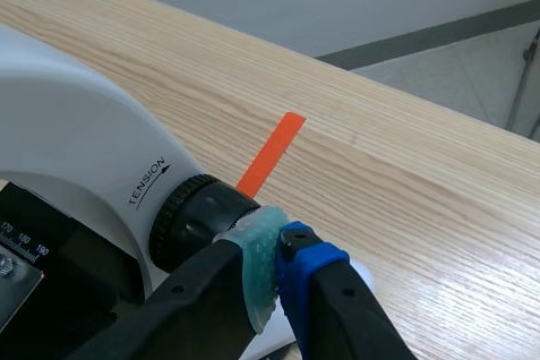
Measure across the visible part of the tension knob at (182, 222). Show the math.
Real size ~ 4.9 cm
Opposite edges: (148, 248), (231, 187)
Apparent size = sqrt((231 - 148)**2 + (248 - 187)**2) = 103 px
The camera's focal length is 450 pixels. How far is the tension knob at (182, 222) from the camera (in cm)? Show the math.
Depth = focal length * real size / apparent size = 450 * 4.9 / 103 = 21.4 cm
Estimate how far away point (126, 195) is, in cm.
18.6
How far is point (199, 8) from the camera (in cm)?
103.3
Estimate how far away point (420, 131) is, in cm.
39.7
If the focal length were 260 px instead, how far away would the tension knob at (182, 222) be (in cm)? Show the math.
Depth = focal length * real size / apparent size = 260 * 4.9 / 103 = 12.4 cm
